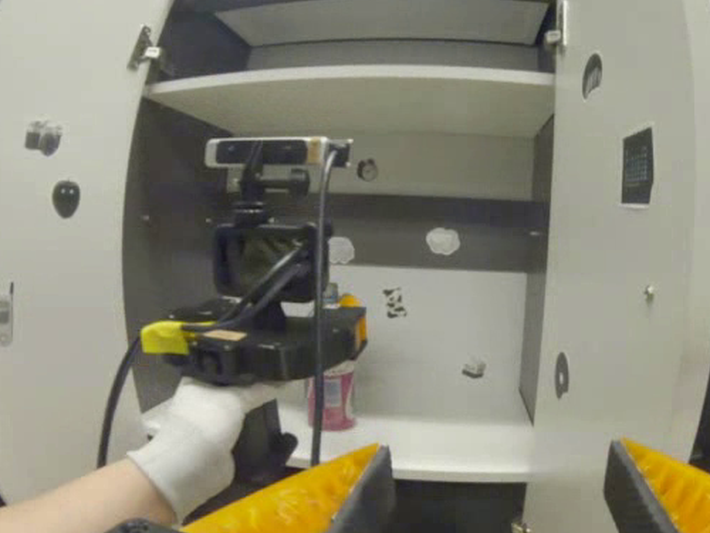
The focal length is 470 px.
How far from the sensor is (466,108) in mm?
509

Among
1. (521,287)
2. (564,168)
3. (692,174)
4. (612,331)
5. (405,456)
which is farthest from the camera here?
(521,287)

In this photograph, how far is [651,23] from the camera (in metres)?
0.17

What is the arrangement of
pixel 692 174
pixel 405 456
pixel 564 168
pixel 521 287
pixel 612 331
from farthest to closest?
pixel 521 287, pixel 405 456, pixel 564 168, pixel 612 331, pixel 692 174

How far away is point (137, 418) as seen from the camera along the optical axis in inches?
19.45

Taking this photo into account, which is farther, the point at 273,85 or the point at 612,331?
the point at 273,85

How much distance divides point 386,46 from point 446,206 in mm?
325

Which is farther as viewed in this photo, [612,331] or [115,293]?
[115,293]

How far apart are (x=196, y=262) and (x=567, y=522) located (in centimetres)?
60.5

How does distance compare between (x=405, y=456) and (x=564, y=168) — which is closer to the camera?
(x=564, y=168)

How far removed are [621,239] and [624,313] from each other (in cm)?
4.7

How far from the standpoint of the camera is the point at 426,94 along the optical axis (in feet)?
1.56

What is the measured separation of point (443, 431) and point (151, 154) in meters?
0.54

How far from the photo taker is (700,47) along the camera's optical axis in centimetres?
12.9

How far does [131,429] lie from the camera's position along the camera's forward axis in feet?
1.57

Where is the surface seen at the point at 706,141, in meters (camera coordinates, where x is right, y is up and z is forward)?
(0.134, 0.059, 0.134)

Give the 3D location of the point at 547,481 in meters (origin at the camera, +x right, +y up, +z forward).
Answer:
(0.157, -0.219, 0.336)

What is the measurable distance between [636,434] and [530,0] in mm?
556

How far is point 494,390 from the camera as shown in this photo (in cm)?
66.9

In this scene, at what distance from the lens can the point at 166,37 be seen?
18.78 inches

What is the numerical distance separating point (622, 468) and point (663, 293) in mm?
97

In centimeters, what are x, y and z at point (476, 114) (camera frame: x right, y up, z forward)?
(14.3, 21.8, 52.8)

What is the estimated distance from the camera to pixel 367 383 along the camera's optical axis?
2.351ft
